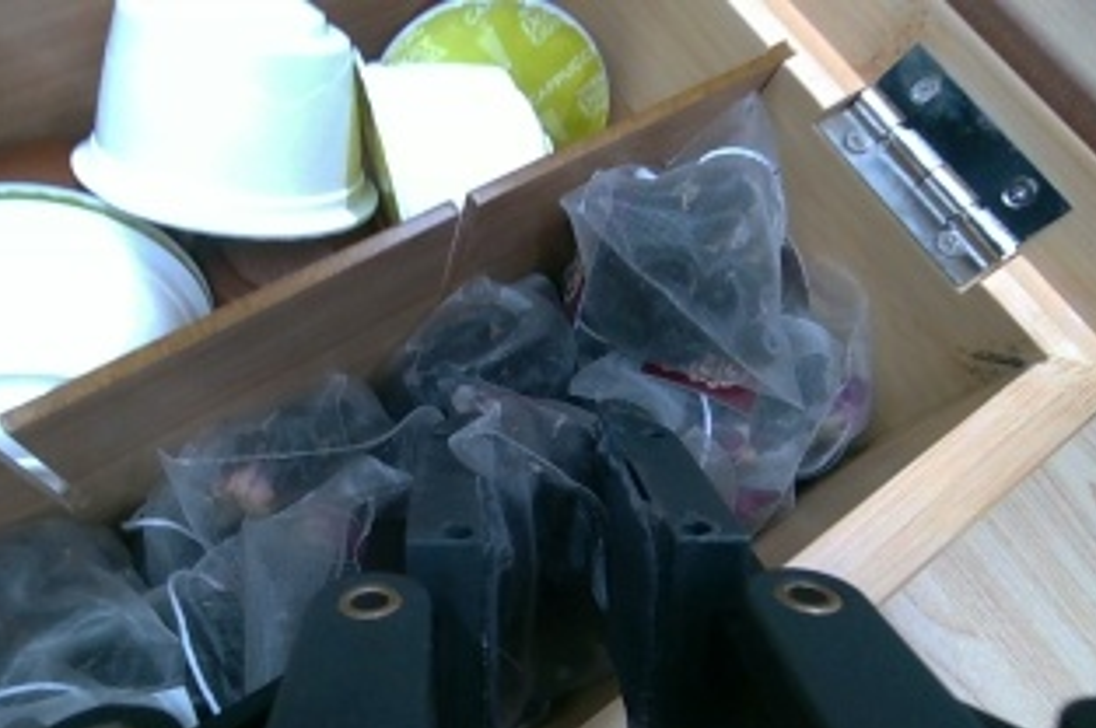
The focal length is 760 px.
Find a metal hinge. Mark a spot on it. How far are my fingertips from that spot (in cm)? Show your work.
Where the fingertips would meet: pixel (535, 464), depth ≈ 11.2 cm
Metal hinge: pixel (975, 201), depth ≈ 13.0 cm
Forward = object depth - fingertip depth = 13.0 - 11.2 = 1.8 cm
Right of the fingertips ≈ 7.7 cm
Down from the fingertips ≈ -4.4 cm
Distance = √(forward² + right² + down²) = √(1.8² + 7.7² + (-4.4)²) = 9.0 cm
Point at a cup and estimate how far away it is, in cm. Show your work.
Position in the image: (222, 152)
Opposite edges: (96, 119), (355, 119)
Size in the image = 355 - 96 = 259 px
Actual size ≈ 4.2 cm
Distance from the camera = focal length × actual size / size in the image = 760 × 4.2 / 259 = 12.3 cm
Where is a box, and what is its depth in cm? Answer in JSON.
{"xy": [1003, 358], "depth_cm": 12.7}
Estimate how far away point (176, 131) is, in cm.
11.7
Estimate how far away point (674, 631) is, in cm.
7.3
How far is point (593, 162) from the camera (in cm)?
12.0
